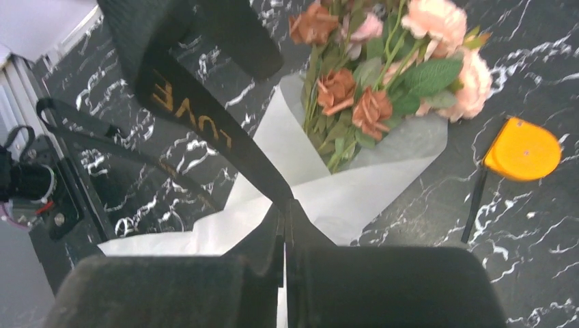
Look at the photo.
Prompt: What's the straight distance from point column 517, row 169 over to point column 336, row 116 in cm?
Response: 19.0

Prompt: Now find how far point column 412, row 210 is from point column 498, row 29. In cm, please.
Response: 23.4

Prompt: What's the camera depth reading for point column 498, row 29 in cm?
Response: 34.1

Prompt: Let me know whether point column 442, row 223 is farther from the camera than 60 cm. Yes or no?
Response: no

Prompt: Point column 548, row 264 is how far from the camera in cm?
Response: 29.0

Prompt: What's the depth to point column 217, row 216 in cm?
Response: 36.4

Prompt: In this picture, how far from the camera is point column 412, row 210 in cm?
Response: 33.6

